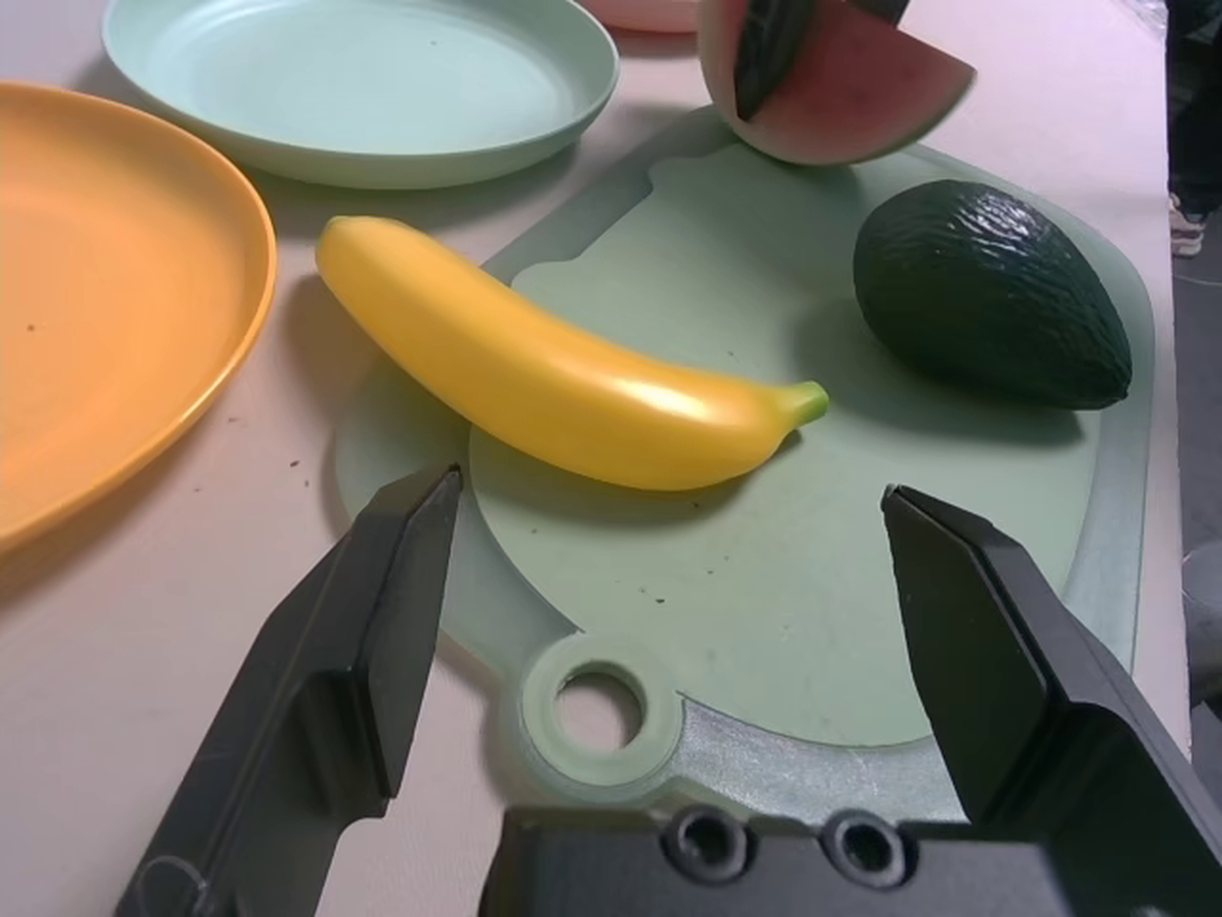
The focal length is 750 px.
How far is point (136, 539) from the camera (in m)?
0.172
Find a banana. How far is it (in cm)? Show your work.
Pixel: (575, 371)
Opposite edges: (329, 288), (769, 457)
Size in pixels = sqrt((769 - 329)^2 + (457 - 288)^2) = 471 px
True size ≈ 12.7 cm
Distance from the camera = focal length * true size / size in pixels = 750 * 12.7 / 471 = 20.2 cm
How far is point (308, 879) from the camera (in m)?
0.078
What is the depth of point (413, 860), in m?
0.140
